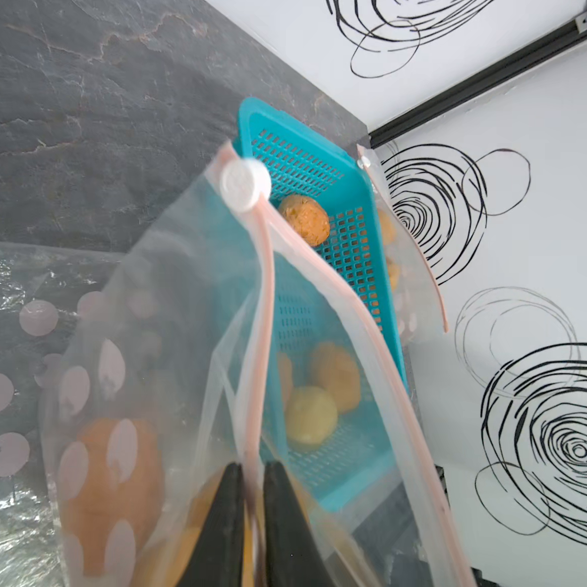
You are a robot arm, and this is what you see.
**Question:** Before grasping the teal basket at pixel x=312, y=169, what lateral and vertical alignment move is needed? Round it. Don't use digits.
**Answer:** right: eight centimetres, up: two centimetres

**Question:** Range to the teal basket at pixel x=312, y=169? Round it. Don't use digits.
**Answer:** forty-three centimetres

